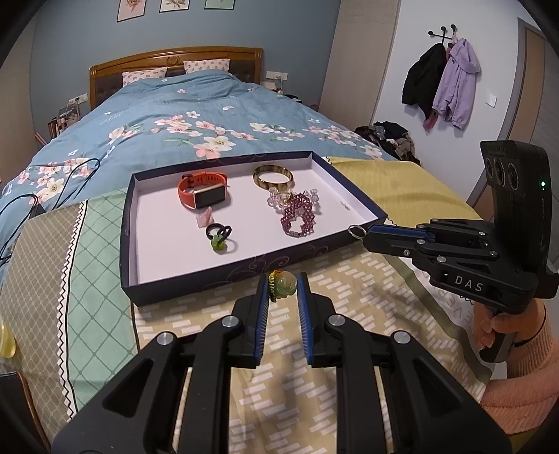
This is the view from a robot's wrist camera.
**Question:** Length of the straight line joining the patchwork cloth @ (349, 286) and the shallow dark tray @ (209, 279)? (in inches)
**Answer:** 5.3in

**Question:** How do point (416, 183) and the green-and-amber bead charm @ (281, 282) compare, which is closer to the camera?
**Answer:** The green-and-amber bead charm @ (281, 282)

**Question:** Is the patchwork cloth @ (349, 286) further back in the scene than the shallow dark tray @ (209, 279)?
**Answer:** Yes

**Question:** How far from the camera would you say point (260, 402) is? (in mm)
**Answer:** 115mm

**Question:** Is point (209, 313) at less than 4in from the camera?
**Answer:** No

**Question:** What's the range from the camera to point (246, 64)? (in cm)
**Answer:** 171.7cm

